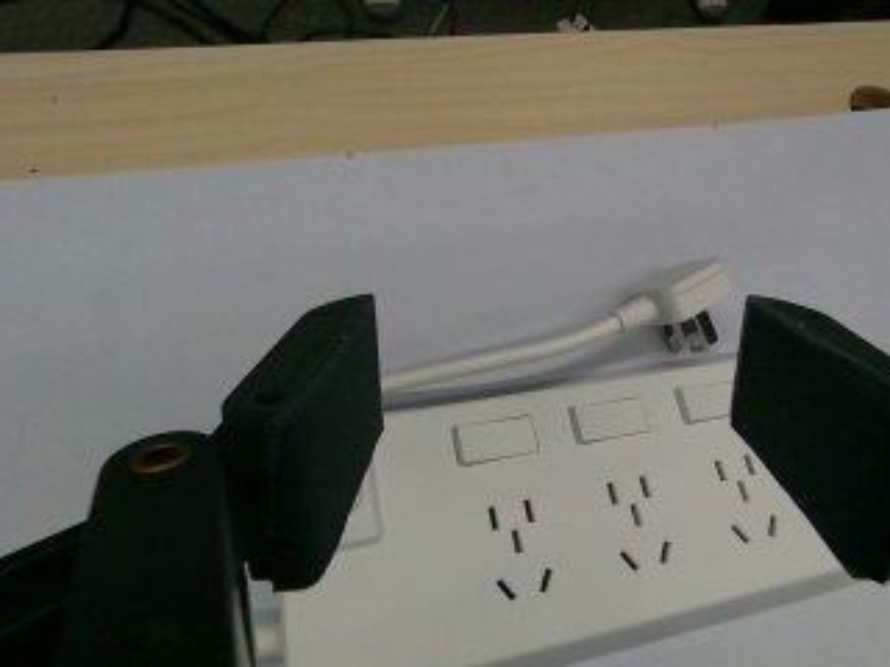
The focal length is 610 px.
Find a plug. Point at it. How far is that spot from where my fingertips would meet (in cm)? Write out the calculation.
Where the fingertips would meet: pixel (571, 344), depth ~ 11.2 cm
Plug: pixel (682, 287), depth ~ 24.4 cm
Ahead = object depth - fingertip depth = 24.4 - 11.2 = 13.2 cm
Right of the fingertips ~ 5.7 cm
Down from the fingertips ~ -2.1 cm
Distance = sqrt(ahead**2 + right**2 + down**2) = sqrt(13.2**2 + 5.7**2 + (-2.1)**2) = 14.5 cm
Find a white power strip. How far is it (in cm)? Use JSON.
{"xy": [577, 523], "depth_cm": 21.0}
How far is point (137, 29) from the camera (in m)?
1.089
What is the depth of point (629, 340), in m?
0.270
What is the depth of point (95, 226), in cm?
24.9
